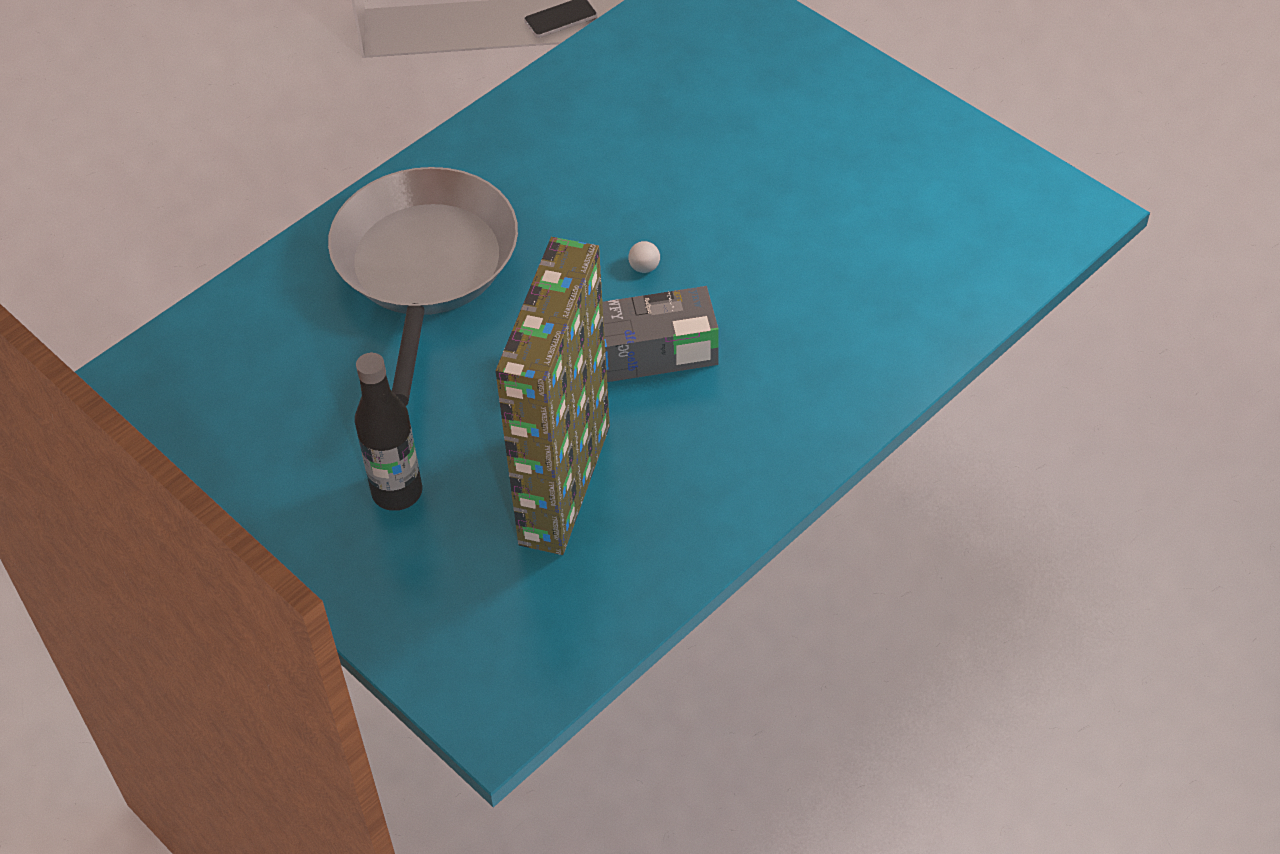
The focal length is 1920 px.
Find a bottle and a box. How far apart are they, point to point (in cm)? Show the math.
Bottle: pixel (385, 438), depth ≈ 211.2 cm
Box: pixel (660, 333), depth ≈ 228.6 cm
Gap across the image ≈ 32.9 cm
Depth gap = 228.6 - 211.2 = 17.4 cm
Straight-line distance = sqrt(gap across the image^2 + depth gap^2) = sqrt(32.9^2 + 17.4^2) = 37.2 cm
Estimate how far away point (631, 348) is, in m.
2.29
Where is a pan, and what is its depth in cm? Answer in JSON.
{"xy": [422, 247], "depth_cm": 246.8}
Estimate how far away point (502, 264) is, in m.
2.40
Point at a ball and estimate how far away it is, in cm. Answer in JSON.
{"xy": [644, 257], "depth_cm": 240.7}
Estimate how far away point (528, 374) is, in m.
1.93
